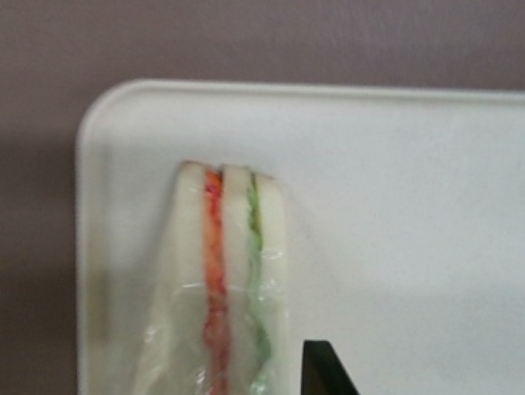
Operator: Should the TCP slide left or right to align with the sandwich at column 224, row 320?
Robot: right
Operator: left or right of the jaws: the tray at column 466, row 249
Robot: right
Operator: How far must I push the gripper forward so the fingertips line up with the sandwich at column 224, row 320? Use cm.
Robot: 5.8
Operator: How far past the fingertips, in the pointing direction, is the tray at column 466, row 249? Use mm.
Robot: 103
